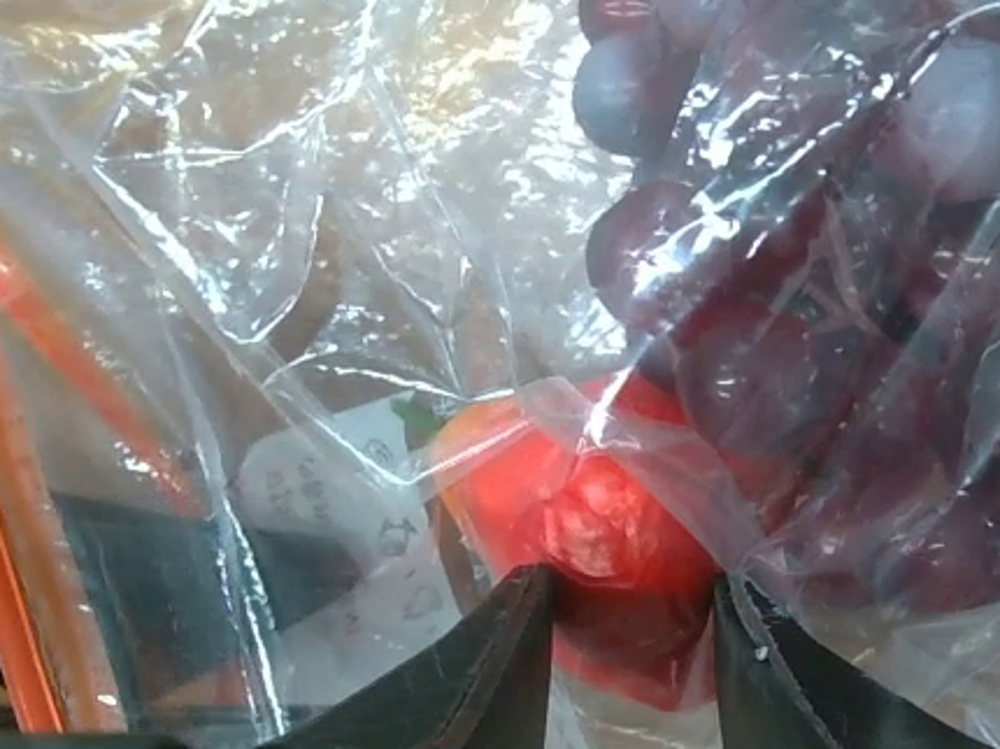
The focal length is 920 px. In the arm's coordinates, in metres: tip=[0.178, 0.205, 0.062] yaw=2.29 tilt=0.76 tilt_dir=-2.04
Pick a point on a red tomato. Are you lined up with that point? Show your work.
Red tomato: pixel (575, 515)
Going straight down, the gripper lands at: (631, 587)
Offset right in the image ≈ -0.006 m
Offset up in the image ≈ 0.013 m
Image right, in the arm's axes = (cos(yaw), sin(yaw)) = (cos(2.29), sin(2.29)) = (-0.659, 0.752)
Image up, in the arm's axes = (-sin(yaw), cos(yaw)) = (-0.752, -0.659)
Move = offset right · image right + offset up · image up = -0.006 · (-0.659, 0.752) + 0.013 · (-0.752, -0.659) = (-0.006, -0.013) m
Goal = tip + move = (0.178, 0.205) + (-0.006, -0.013) = (0.172, 0.192) m
Distance to move = √((-0.006)² + (-0.013)²) = 0.014 m
Lined up (within 0.02 m)? 0.014 < 0.02, so yes
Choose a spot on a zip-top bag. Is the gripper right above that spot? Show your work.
Zip-top bag: pixel (226, 184)
Going straight down, the gripper lands at: (631, 587)
Offset right in the image ≈ -0.109 m
Offset up in the image ≈ 0.073 m
Image right, in the arm's axes = (cos(yaw), sin(yaw)) = (cos(2.29), sin(2.29)) = (-0.659, 0.752)
Image up, in the arm's axes = (-sin(yaw), cos(yaw)) = (-0.752, -0.659)
Move = offset right · image right + offset up · image up = -0.109 · (-0.659, 0.752) + 0.073 · (-0.752, -0.659) = (0.017, -0.130) m
Goal = tip + move = (0.178, 0.205) + (0.017, -0.130) = (0.195, 0.075) m
Distance to move = √(0.017² + (-0.130)²) = 0.131 m
Lined up (within 0.02 m)? 0.131 ≥ 0.02, so no
